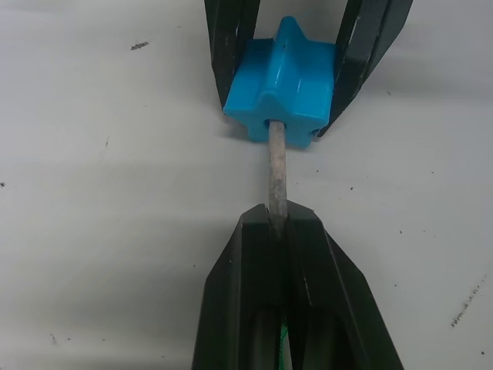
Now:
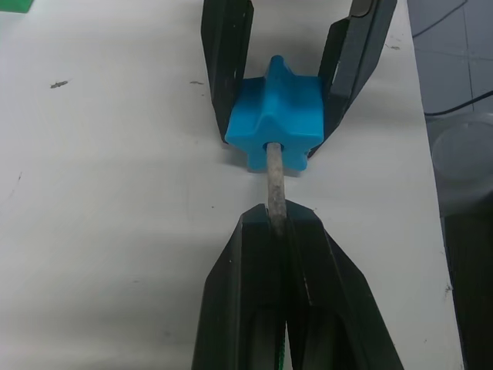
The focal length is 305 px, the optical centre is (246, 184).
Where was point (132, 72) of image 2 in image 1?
hidden
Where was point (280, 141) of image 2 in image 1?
moved
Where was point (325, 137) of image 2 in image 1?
moved
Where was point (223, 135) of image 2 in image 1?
moved
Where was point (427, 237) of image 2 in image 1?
out of view
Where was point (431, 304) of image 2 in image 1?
out of view
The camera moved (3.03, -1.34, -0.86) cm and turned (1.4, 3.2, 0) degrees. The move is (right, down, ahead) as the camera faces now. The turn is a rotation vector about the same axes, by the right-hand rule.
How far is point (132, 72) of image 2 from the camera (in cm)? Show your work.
Same point in image 1: hidden, so can't triangulate
Depth by eye ≈ 14.3 cm
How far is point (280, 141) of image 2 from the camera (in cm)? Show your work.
Same point in image 1: it moved, so can't triangulate
Depth by eye ≈ 10.2 cm
